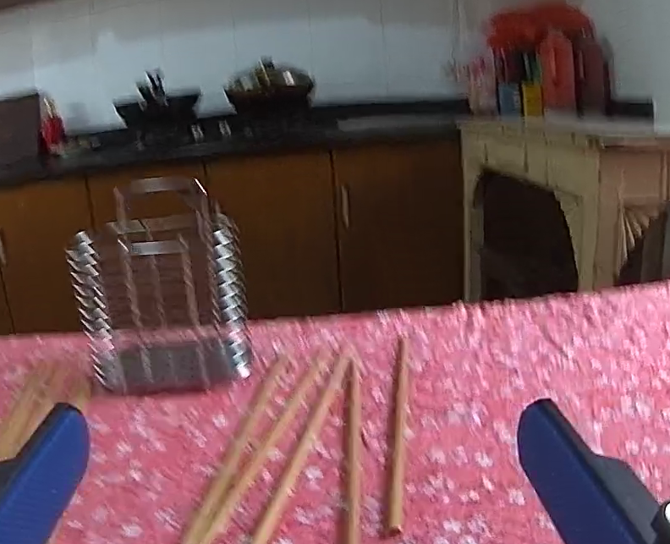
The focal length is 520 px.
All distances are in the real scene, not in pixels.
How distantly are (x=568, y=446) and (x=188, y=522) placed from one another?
0.247 m

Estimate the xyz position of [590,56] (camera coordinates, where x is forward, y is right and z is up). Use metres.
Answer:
(1.655, 0.962, 0.795)

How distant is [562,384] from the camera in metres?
0.394

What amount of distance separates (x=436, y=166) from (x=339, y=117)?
0.590m

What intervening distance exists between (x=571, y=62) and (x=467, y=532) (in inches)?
71.17

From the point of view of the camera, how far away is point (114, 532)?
10.06 inches

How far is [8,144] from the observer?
1.757 meters

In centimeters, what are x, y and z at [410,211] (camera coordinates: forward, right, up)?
(154.8, 22.8, 18.2)

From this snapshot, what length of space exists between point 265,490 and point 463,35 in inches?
80.24

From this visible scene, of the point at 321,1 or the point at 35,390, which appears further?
the point at 321,1

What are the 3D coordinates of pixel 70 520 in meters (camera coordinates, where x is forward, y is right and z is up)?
(0.261, -0.159, -0.153)

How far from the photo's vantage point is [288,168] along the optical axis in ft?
4.815

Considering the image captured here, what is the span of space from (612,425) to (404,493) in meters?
0.166

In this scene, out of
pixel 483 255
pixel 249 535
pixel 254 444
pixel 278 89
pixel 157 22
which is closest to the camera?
pixel 249 535

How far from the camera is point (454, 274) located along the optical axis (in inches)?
64.17

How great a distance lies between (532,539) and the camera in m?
0.241

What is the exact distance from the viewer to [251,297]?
157.5 cm

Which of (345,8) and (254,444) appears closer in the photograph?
(254,444)

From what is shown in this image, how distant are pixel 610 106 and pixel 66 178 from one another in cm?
192.3

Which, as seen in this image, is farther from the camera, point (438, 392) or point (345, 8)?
point (345, 8)

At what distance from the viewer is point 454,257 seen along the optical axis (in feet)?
5.285

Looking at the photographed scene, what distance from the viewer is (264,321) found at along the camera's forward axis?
1.603 m

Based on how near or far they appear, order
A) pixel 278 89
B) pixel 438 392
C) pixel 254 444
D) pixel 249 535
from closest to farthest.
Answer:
pixel 249 535, pixel 254 444, pixel 438 392, pixel 278 89
